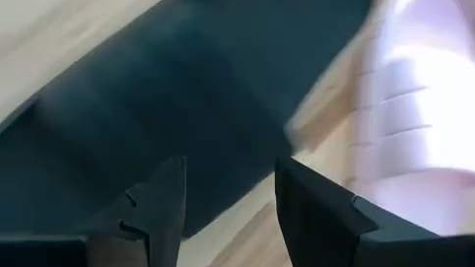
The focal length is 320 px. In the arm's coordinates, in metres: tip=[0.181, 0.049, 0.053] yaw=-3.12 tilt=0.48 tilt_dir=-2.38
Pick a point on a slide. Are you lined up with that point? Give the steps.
Slide: pixel (175, 94)
Going straight down, the gripper lands at: (181, 147)
Error right in the picture: about -0.002 m
Error up in the picture: about 0.028 m
Picture right, in the arm's axes = (cos(yaw), sin(yaw)) = (cos(-3.12), sin(-3.12)) = (-1.000, -0.022)
Picture up, in the arm's axes = (-sin(yaw), cos(yaw)) = (0.022, -1.000)
Move = error right * picture right + error up * picture up = -0.002 * (-1.000, -0.022) + 0.028 * (0.022, -1.000) = (0.003, -0.028) m
New position = tip + move = (0.181, 0.049) + (0.003, -0.028) = (0.184, 0.021) m
Distance to move = sqrt(0.003^2 + (-0.028)^2) = 0.028 m
Lined up (within 0.02 m)? 0.028 >= 0.02, so no
